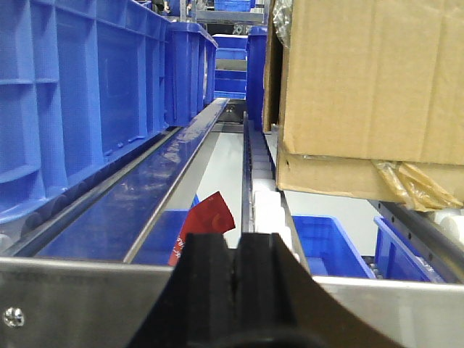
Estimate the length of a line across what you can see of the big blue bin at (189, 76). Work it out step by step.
True size: about 17.3 cm
Edges: (186, 125), (193, 23)
Apparent size = sqrt((193 - 186)^2 + (125 - 23)^2) = 102 px
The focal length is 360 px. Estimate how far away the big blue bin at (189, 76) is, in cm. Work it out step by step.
Distance from the camera = focal length * true size / apparent size = 360 * 17.3 / 102 = 61.1 cm
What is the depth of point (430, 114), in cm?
27.4
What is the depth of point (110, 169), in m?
0.357
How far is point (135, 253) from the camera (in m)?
0.209
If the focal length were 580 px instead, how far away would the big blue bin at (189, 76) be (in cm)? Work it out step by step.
Distance from the camera = focal length * true size / apparent size = 580 * 17.3 / 102 = 98.4 cm
